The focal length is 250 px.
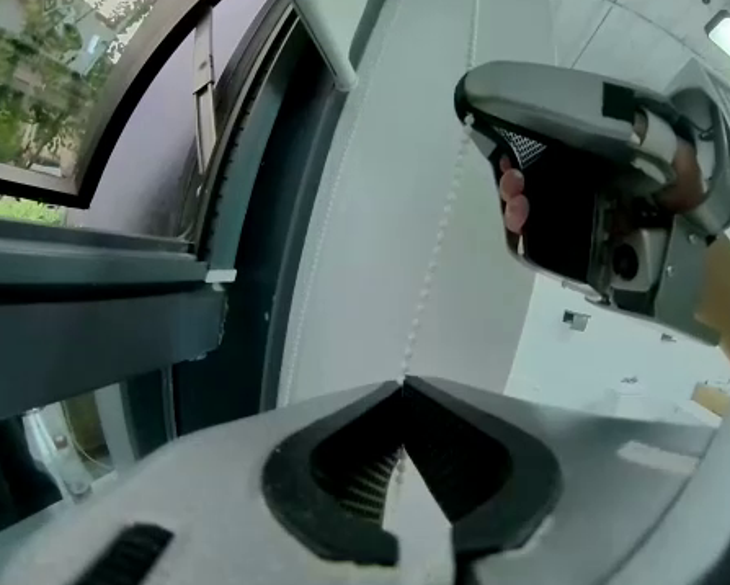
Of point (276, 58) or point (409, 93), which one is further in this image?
point (409, 93)

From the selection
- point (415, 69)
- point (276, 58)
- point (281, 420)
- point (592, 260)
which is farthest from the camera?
point (415, 69)

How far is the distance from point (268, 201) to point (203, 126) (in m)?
0.116

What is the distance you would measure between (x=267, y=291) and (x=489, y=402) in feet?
0.659

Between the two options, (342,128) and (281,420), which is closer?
(281,420)

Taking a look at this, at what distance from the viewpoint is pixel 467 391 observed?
0.303 feet

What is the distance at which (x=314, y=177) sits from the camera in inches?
8.52

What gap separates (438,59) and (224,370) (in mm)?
411

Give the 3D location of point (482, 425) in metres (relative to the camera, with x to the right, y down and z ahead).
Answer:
(0.035, 0.042, 0.068)

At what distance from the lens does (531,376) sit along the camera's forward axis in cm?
152.2

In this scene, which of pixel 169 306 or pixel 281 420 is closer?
pixel 281 420

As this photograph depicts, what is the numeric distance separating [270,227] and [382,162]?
0.128 m

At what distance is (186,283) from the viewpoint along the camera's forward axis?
170 millimetres

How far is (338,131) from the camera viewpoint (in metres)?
0.228

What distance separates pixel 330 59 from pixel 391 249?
7.71 inches

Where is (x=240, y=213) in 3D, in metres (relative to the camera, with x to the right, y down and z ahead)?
(-0.108, -0.066, 0.195)

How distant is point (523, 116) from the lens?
7.7 centimetres

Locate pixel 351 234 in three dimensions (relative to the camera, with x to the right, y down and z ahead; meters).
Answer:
(-0.014, -0.058, 0.243)

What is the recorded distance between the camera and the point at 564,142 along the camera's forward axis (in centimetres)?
7.8

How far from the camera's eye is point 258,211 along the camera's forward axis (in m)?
0.217

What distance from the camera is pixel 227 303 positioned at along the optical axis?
0.749 feet

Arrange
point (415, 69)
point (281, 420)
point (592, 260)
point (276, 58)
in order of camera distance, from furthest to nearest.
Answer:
point (415, 69)
point (276, 58)
point (592, 260)
point (281, 420)

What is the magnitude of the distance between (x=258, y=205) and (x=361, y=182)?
104 millimetres
